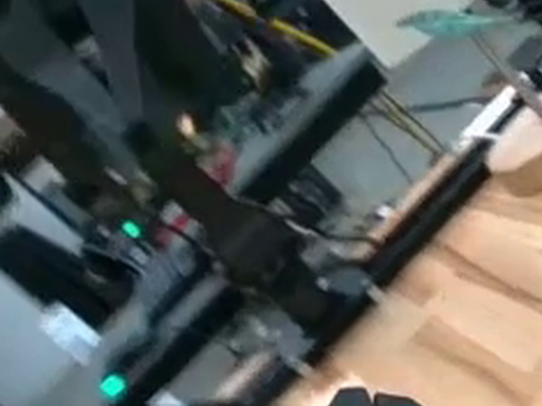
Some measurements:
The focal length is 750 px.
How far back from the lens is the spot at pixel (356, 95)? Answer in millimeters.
Maybe 1195 millimeters.
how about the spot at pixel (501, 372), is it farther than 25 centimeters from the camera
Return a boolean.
true
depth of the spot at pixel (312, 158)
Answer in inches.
Approximately 46.7 inches.
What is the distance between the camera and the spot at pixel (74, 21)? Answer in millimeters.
Roughly 261 millimeters from the viewpoint.
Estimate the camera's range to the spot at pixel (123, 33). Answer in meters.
Approximately 0.252 meters.
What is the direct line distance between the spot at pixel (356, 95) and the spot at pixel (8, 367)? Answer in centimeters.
About 403.9 centimeters apart.
